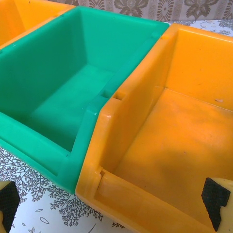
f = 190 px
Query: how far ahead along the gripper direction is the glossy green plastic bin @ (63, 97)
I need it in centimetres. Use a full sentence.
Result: The along-axis distance from the fingertips to the glossy green plastic bin @ (63, 97) works out to 15.8 centimetres.
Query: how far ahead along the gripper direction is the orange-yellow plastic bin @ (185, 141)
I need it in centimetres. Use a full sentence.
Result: The along-axis distance from the fingertips to the orange-yellow plastic bin @ (185, 141) works out to 9.3 centimetres.
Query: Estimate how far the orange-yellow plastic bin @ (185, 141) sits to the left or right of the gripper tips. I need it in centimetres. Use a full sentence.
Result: Centering the tool tip on the orange-yellow plastic bin @ (185, 141) calls for a sideways translation of 7.8 centimetres to the right.
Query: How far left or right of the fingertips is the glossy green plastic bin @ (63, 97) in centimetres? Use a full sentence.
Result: The left/right gap between the gripper fingers and the glossy green plastic bin @ (63, 97) measures 5.6 centimetres to the left.
